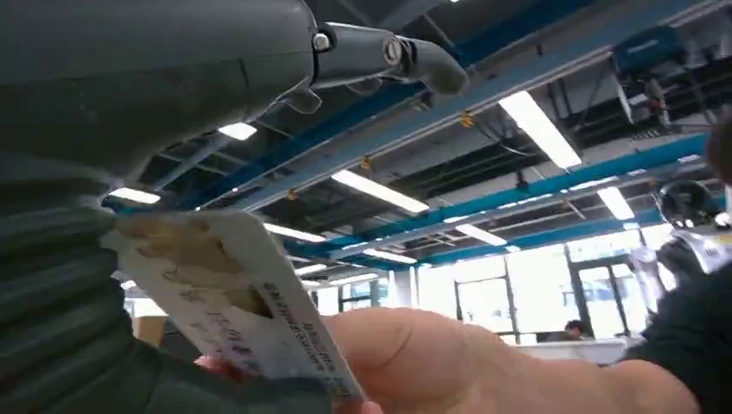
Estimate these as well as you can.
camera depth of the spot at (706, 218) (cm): 137.5
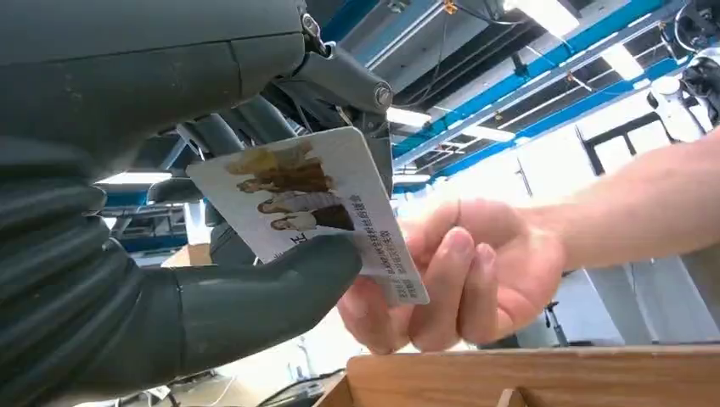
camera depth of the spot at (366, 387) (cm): 17.9
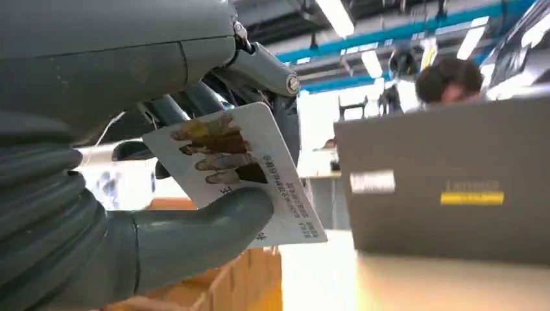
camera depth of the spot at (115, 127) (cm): 74.3
